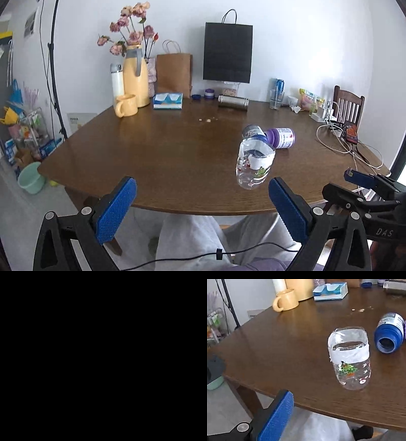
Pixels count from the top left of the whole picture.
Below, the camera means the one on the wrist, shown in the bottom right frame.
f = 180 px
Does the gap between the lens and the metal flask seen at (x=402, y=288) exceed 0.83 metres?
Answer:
Nope
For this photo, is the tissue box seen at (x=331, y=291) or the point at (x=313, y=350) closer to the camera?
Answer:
The point at (x=313, y=350) is nearer.
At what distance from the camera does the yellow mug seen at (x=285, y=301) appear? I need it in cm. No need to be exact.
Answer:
It's roughly 73 centimetres from the lens.
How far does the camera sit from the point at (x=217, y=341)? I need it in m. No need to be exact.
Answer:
Roughly 1.91 metres.
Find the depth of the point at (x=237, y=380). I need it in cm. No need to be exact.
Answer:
Somewhere near 42 centimetres.
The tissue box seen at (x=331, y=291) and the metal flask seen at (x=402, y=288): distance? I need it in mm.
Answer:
I'd say 289 millimetres.
